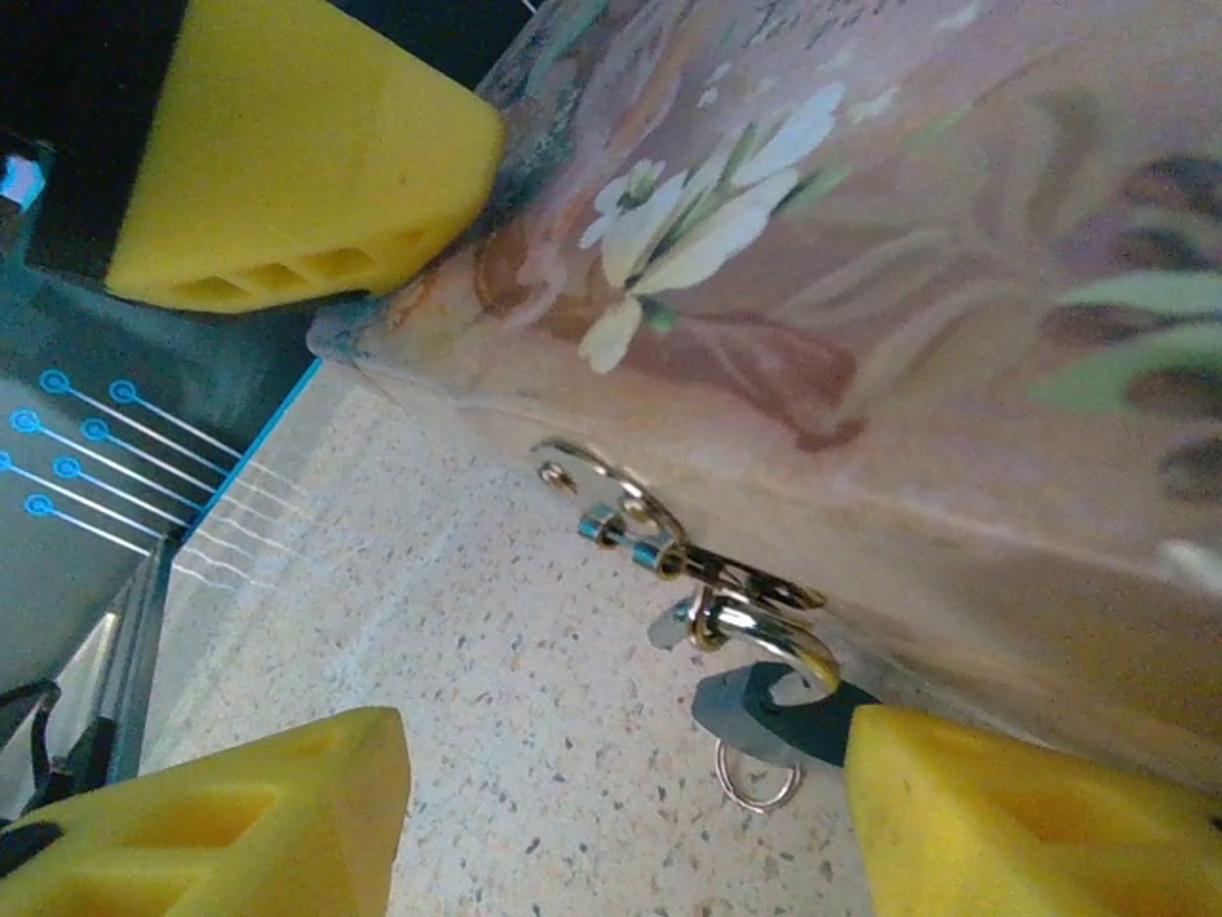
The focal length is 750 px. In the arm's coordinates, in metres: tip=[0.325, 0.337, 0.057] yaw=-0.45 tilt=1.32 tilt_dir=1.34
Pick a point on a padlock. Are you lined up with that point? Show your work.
Padlock: pixel (760, 711)
Spot straight below the gripper: (817, 842)
Offset right in the image ~ 0.009 m (measured parallel to the ground, though from here the point appears left of the landing spot)
Offset up in the image ~ 0.010 m
Image right, in the arm's axes = (cos(yaw), sin(yaw)) = (cos(-0.45), sin(-0.45)) = (0.900, -0.435)
Image up, in the arm's axes = (-sin(yaw), cos(yaw)) = (0.435, 0.900)
Move = offset right * image right + offset up * image up = 0.009 * (0.900, -0.435) + 0.010 * (0.435, 0.900) = (0.012, 0.005) m
Target = tip + move = (0.325, 0.337) + (0.012, 0.005) = (0.337, 0.342) m
Length of the move = sqrt(0.012**2 + 0.005**2) = 0.013 m
Lined up (within 0.02 m)? 0.013 < 0.02, so yes
